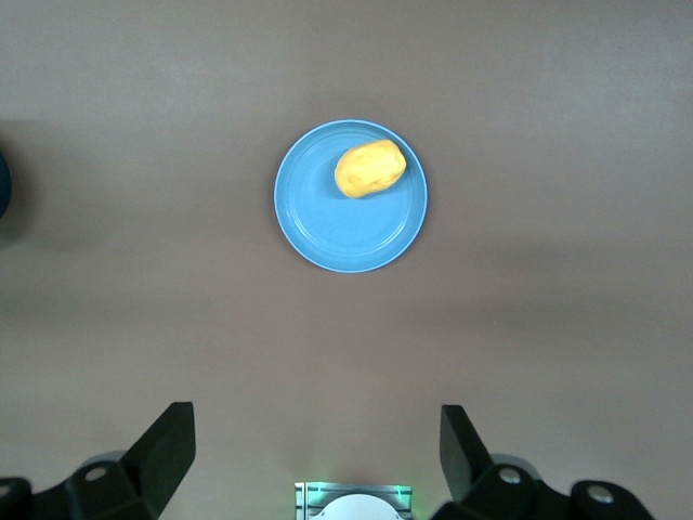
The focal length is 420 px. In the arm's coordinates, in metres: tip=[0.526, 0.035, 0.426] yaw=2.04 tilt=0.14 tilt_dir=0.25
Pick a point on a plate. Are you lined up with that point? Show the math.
Plate: at (336, 228)
Where the gripper would land: (347, 229)
Gap right in the picture ≈ -0.014 m
Gap up in the picture ≈ 0.003 m
Picture right, in the arm's axes = (cos(yaw), sin(yaw)) = (cos(2.04), sin(2.04)) = (-0.452, 0.892)
Picture up, in the arm's axes = (-sin(yaw), cos(yaw)) = (-0.892, -0.452)
Move = gap right · picture right + gap up · picture up = -0.014 · (-0.452, 0.892) + 0.003 · (-0.892, -0.452) = (0.004, -0.014) m
Target = tip + move = (0.526, 0.035) + (0.004, -0.014) = (0.530, 0.021) m
Distance to move = √(0.004² + (-0.014)²) = 0.015 m
Lined up (within 0.02 m)? 0.015 < 0.02, so yes
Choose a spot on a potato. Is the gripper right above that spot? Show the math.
Potato: at (370, 169)
Where the gripper would land: (347, 229)
Gap right in the picture ≈ 0.030 m
Gap up in the picture ≈ 0.081 m
Picture right, in the arm's axes = (cos(yaw), sin(yaw)) = (cos(2.04), sin(2.04)) = (-0.452, 0.892)
Picture up, in the arm's axes = (-sin(yaw), cos(yaw)) = (-0.892, -0.452)
Move = gap right · picture right + gap up · picture up = 0.030 · (-0.452, 0.892) + 0.081 · (-0.892, -0.452) = (-0.086, -0.010) m
Target = tip + move = (0.526, 0.035) + (-0.086, -0.010) = (0.440, 0.025) m
Distance to move = √((-0.086)² + (-0.010)²) = 0.087 m
Lined up (within 0.02 m)? 0.087 ≥ 0.02, so no
